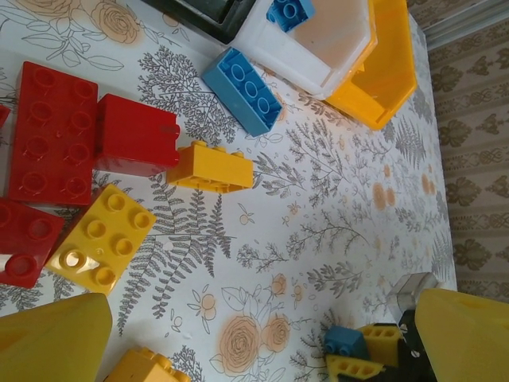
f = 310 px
A card covers exactly one half of the image, right or left. Which half must it be if the yellow lego at column 99, row 247 is hidden?
=> Left.
If someone accidentally deleted half the image and the red lego at column 52, row 163 vanished, which half went, right or left?
=> Left.
